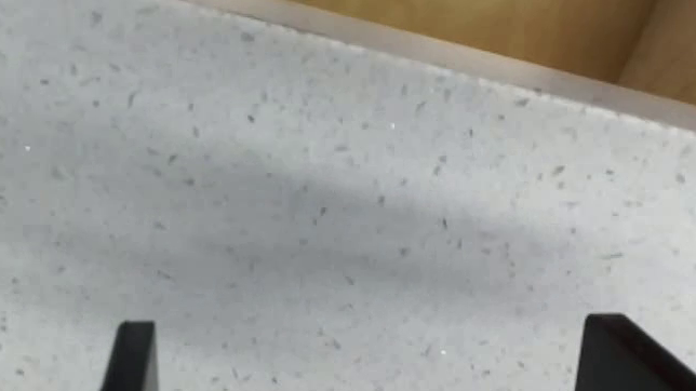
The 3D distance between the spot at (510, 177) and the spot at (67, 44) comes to 5 inches.
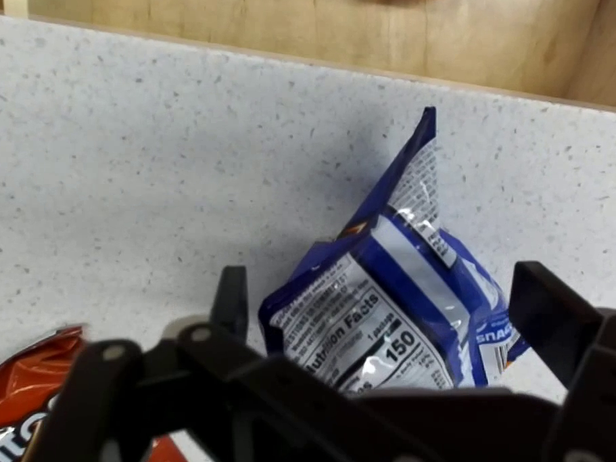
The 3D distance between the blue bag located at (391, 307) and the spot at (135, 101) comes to 5 inches.
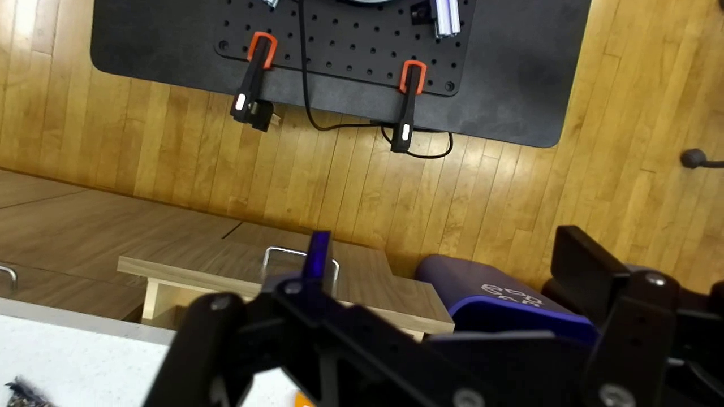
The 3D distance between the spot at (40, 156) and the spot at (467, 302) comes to 52 inches.
